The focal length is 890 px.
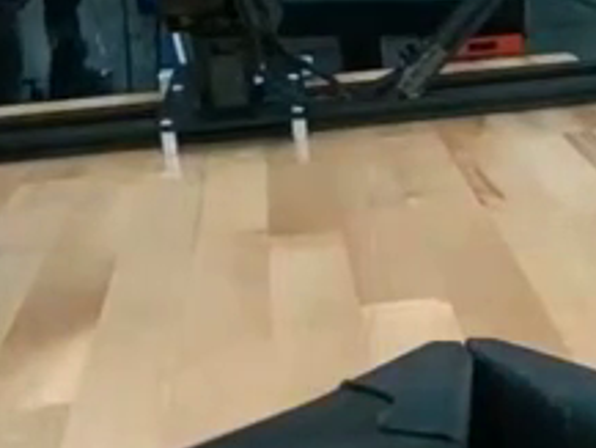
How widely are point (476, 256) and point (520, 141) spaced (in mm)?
244

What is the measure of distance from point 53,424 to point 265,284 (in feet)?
0.580

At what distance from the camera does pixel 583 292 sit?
1.732ft

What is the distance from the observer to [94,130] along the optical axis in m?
0.876

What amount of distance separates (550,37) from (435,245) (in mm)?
623

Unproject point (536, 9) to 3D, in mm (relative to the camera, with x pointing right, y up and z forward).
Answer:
(309, 275, 1119)

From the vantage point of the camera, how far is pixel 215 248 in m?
0.642

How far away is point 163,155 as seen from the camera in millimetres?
854

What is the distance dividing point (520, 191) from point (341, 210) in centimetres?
14.2

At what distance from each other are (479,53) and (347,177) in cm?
41.9

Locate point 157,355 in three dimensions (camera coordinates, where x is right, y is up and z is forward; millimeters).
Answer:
(-77, -74, 508)

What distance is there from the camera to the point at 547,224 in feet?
2.043

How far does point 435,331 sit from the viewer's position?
50.3 cm

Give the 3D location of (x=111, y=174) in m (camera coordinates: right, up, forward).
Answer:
(-0.164, 0.044, 0.816)

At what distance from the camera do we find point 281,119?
852mm

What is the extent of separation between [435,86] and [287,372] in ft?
1.558

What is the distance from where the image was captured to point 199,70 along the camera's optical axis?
0.862 m

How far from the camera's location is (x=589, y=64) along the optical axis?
0.873 metres
